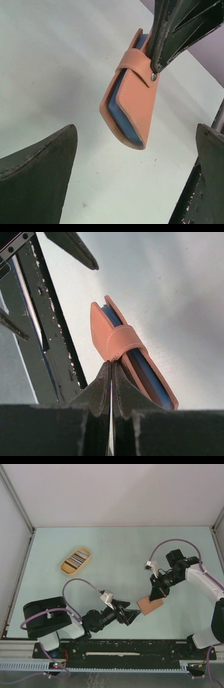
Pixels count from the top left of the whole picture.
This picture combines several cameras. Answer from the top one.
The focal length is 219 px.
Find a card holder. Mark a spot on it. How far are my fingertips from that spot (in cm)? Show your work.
Where the fingertips would meet: pixel (136, 129), depth ≈ 14.9 cm
Card holder: pixel (138, 90), depth ≈ 18.7 cm
Ahead = object depth − fingertip depth = 18.7 − 14.9 = 3.8 cm
Right of the fingertips ≈ 0.1 cm
Down from the fingertips ≈ -2.9 cm
Total distance = √(ahead² + right² + down²) = √(3.8² + 0.1² + (-2.9)²) = 4.8 cm
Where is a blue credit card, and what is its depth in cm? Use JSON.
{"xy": [125, 119], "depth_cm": 17.9}
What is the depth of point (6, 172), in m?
0.072
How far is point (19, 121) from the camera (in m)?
0.221
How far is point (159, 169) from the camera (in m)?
0.293
